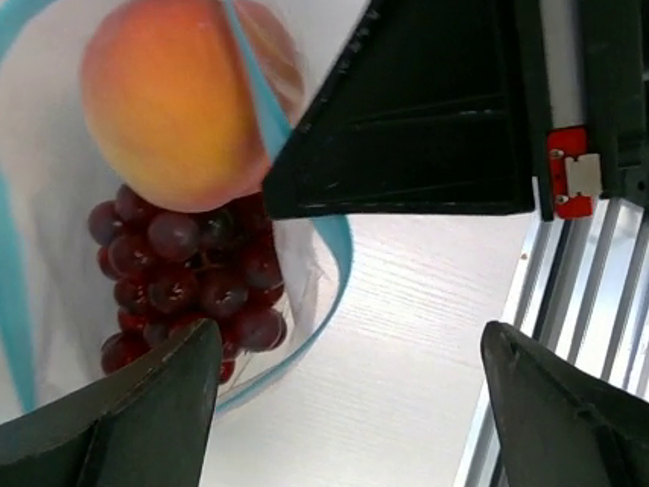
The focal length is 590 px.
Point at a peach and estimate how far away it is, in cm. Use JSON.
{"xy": [167, 104], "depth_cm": 18.0}
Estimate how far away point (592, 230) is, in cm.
40.7
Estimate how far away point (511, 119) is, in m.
0.129
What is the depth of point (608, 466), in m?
0.077
